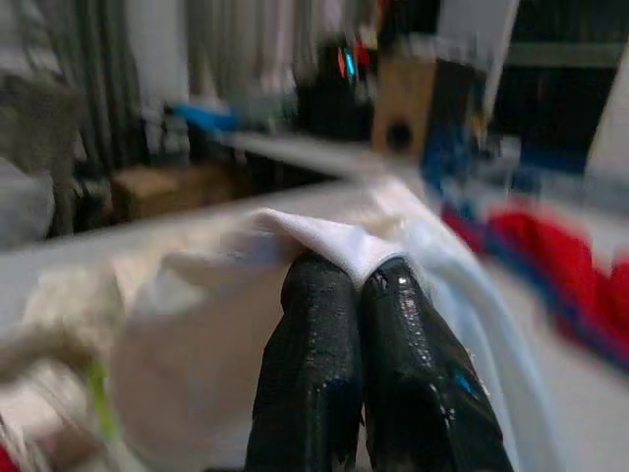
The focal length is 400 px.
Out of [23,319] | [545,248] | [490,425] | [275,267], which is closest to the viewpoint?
[490,425]

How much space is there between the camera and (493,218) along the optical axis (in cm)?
65.0

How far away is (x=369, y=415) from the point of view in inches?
2.53

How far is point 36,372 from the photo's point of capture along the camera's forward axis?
0.257m

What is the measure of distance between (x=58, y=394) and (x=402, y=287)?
0.249m

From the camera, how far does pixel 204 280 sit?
0.106 meters

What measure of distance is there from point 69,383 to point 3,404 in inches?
1.23

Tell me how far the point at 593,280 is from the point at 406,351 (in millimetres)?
558

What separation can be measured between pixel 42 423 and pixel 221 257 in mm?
196

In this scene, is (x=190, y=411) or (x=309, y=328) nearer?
(x=309, y=328)

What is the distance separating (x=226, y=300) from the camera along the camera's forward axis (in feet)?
0.345

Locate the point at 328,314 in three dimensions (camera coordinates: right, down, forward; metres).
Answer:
(0.002, 0.013, 0.067)

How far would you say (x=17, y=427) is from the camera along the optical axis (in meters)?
0.211

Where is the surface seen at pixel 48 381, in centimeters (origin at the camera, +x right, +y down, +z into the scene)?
(-16.6, 8.8, 24.4)

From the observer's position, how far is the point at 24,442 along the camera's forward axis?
0.206 metres

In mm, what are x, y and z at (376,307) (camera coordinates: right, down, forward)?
(10, 12, 71)

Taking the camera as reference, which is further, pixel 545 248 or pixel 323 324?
pixel 545 248

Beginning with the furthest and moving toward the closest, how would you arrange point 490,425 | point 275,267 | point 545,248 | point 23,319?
point 545,248
point 23,319
point 275,267
point 490,425

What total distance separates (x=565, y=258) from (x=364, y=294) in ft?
1.855

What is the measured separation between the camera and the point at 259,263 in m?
0.096

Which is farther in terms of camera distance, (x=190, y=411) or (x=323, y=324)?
(x=190, y=411)

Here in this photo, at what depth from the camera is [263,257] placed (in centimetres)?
9.5

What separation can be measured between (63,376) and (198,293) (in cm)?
20.1
